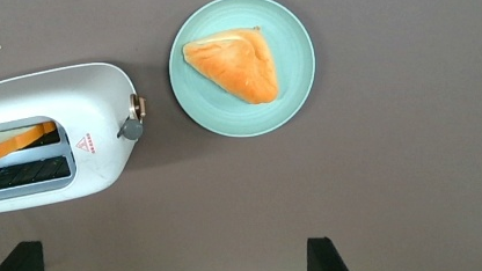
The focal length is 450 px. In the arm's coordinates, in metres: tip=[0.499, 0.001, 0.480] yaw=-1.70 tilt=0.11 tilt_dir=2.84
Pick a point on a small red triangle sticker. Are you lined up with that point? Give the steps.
Small red triangle sticker: at (88, 143)
Spot straight below the gripper: (208, 40)
Error right in the image ≈ -0.130 m
Error up in the image ≈ -0.092 m
Image right, in the arm's axes = (cos(yaw), sin(yaw)) = (cos(-1.70), sin(-1.70)) = (-0.129, -0.992)
Image up, in the arm's axes = (-sin(yaw), cos(yaw)) = (0.992, -0.129)
Move = error right · image right + error up · image up = -0.130 · (-0.129, -0.992) + (-0.092) · (0.992, -0.129) = (-0.074, 0.141) m
New position = tip + move = (0.499, 0.001) + (-0.074, 0.141) = (0.425, 0.142) m
Length of the move = √((-0.074)² + 0.141²) = 0.159 m
Lined up (within 0.02 m)? 0.159 ≥ 0.02, so no
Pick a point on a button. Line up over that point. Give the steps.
Button: at (129, 131)
Spot straight below the gripper: (208, 40)
Error right in the image ≈ -0.089 m
Error up in the image ≈ -0.086 m
Image right, in the arm's axes = (cos(yaw), sin(yaw)) = (cos(-1.70), sin(-1.70)) = (-0.129, -0.992)
Image up, in the arm's axes = (-sin(yaw), cos(yaw)) = (0.992, -0.129)
Move = error right · image right + error up · image up = -0.089 · (-0.129, -0.992) + (-0.086) · (0.992, -0.129) = (-0.074, 0.099) m
New position = tip + move = (0.499, 0.001) + (-0.074, 0.099) = (0.425, 0.100) m
Length of the move = √((-0.074)² + 0.099²) = 0.124 m
Already lined up (within 0.02 m)? 0.124 ≥ 0.02, so no
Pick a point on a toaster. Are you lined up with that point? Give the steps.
Toaster: at (81, 108)
Spot straight below the gripper: (208, 40)
Error right in the image ≈ -0.135 m
Error up in the image ≈ -0.052 m
Image right, in the arm's axes = (cos(yaw), sin(yaw)) = (cos(-1.70), sin(-1.70)) = (-0.129, -0.992)
Image up, in the arm's axes = (-sin(yaw), cos(yaw)) = (0.992, -0.129)
Move = error right · image right + error up · image up = -0.135 · (-0.129, -0.992) + (-0.052) · (0.992, -0.129) = (-0.034, 0.141) m
New position = tip + move = (0.499, 0.001) + (-0.034, 0.141) = (0.465, 0.142) m
Length of the move = √((-0.034)² + 0.141²) = 0.145 m
Lined up (within 0.02 m)? 0.145 ≥ 0.02, so no
